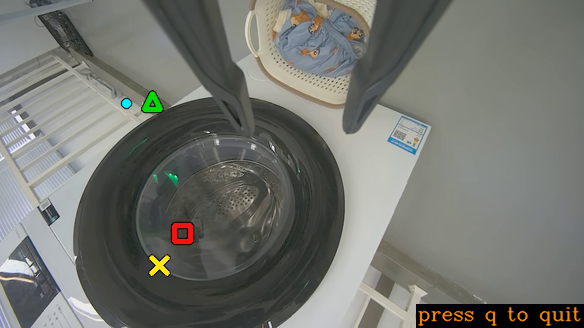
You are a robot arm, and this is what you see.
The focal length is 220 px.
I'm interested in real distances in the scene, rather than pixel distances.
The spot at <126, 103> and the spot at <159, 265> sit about 1914 mm from each other.
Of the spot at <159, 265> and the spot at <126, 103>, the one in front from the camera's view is the spot at <159, 265>.
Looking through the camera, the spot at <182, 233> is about 419 mm away.
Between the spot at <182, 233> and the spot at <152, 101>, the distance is 1615 mm.
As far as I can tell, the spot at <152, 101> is 1657 mm from the camera.
